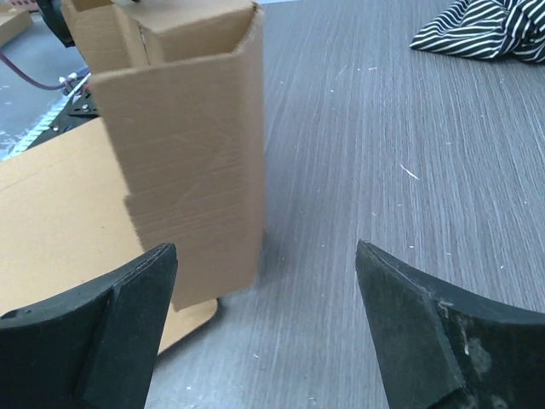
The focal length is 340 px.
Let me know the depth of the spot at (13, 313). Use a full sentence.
The z-distance from the camera to the spot at (13, 313) is 3.0 inches.
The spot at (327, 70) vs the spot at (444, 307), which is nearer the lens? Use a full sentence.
When the spot at (327, 70) and the spot at (444, 307) are compared by distance to the camera, the closer is the spot at (444, 307).
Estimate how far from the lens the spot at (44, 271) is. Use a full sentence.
The camera sees the spot at (44, 271) at a depth of 12.3 inches.
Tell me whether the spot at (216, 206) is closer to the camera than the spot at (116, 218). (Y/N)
Y.
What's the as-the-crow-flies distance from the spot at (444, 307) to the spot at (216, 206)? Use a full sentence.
Taking depth into account, the spot at (444, 307) and the spot at (216, 206) are 5.6 inches apart.
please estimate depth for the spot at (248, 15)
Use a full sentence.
The distance between the lens and the spot at (248, 15) is 6.9 inches.
